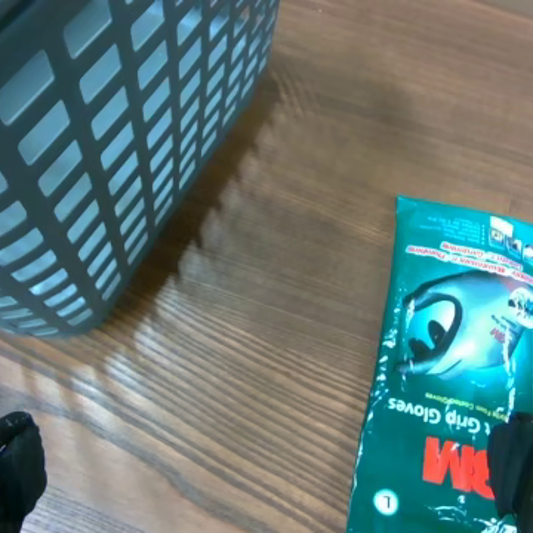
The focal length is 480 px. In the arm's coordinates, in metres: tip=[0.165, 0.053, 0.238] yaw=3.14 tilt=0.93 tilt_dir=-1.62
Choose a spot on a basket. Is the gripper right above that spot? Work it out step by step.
Basket: at (11, 133)
Where the gripper would land: (248, 490)
Gap right in the picture ≈ -0.088 m
Gap up in the picture ≈ 0.102 m
Picture right, in the arm's axes = (cos(yaw), sin(yaw)) = (cos(3.14), sin(3.14)) = (-1.000, 0.002)
Picture up, in the arm's axes = (-sin(yaw), cos(yaw)) = (-0.002, -1.000)
Move = gap right × picture right + gap up × picture up = -0.088 × (-1.000, 0.002) + 0.102 × (-0.002, -1.000) = (0.088, -0.102) m
Goal = tip + move = (0.165, 0.053) + (0.088, -0.102) = (0.253, -0.049) m
Distance to move = √(0.088² + (-0.102)²) = 0.135 m
Lined up (within 0.02 m)? 0.135 ≥ 0.02, so no
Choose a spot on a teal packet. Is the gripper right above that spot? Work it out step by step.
Teal packet: at (461, 369)
Where the gripper would land: (248, 490)
Gap right in the picture ≈ 0.155 m
Gap up in the picture ≈ 0.082 m
Picture right, in the arm's axes = (cos(yaw), sin(yaw)) = (cos(3.14), sin(3.14)) = (-1.000, 0.002)
Picture up, in the arm's axes = (-sin(yaw), cos(yaw)) = (-0.002, -1.000)
Move = gap right × picture right + gap up × picture up = 0.155 × (-1.000, 0.002) + 0.082 × (-0.002, -1.000) = (-0.155, -0.082) m
Goal = tip + move = (0.165, 0.053) + (-0.155, -0.082) = (0.010, -0.029) m
Distance to move = √((-0.155)² + (-0.082)²) = 0.175 m
Lined up (within 0.02 m)? 0.175 ≥ 0.02, so no
